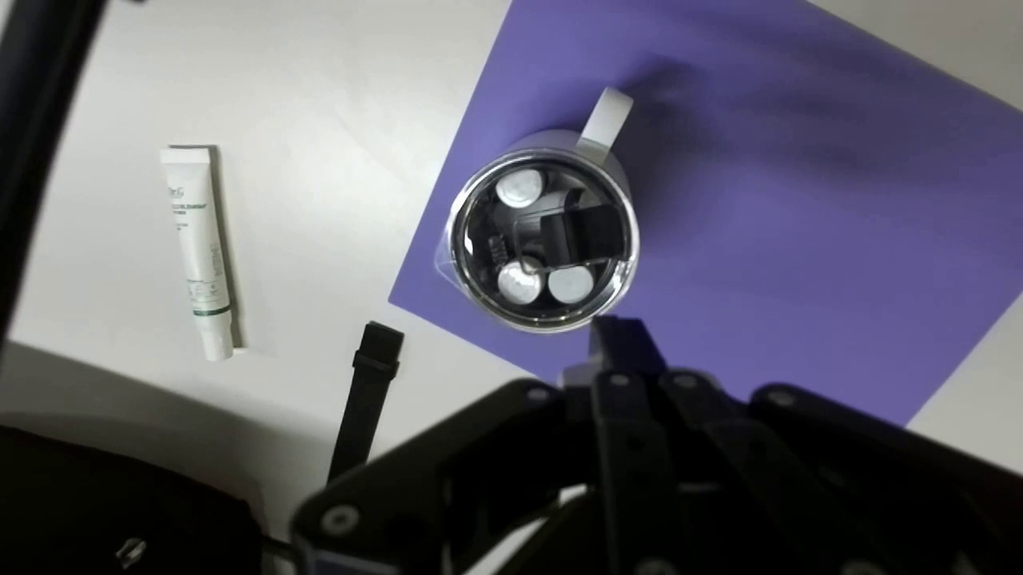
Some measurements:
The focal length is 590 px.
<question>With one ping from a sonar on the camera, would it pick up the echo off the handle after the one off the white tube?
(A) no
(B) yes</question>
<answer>A</answer>
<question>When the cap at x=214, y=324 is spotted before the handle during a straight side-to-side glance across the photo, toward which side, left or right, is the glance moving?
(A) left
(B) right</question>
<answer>B</answer>
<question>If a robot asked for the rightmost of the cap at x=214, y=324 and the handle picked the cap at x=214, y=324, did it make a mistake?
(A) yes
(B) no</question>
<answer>A</answer>
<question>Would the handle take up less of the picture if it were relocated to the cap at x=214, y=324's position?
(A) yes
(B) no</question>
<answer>A</answer>
